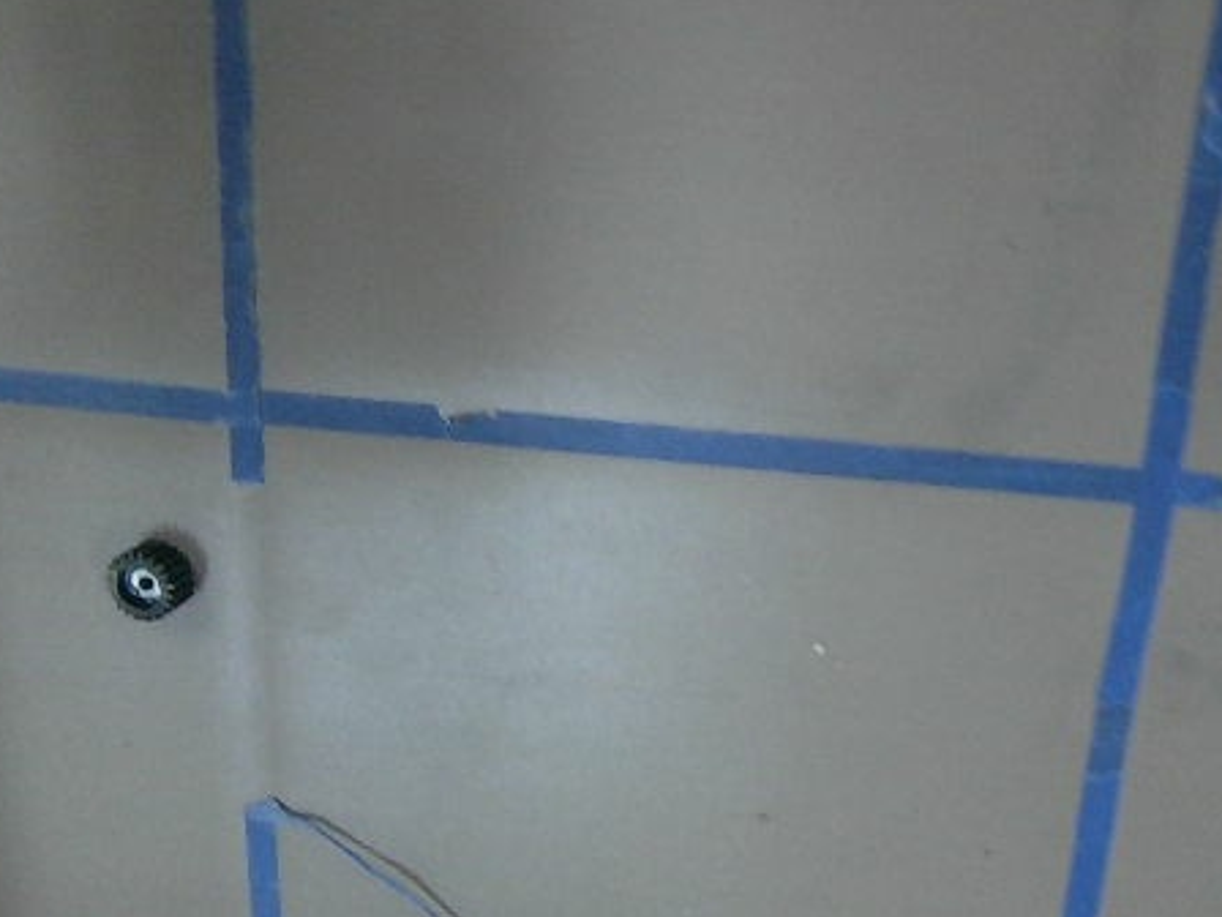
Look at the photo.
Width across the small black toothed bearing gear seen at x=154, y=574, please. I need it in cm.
roughly 2.3 centimetres
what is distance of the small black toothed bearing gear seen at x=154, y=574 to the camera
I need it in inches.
roughly 14.1 inches
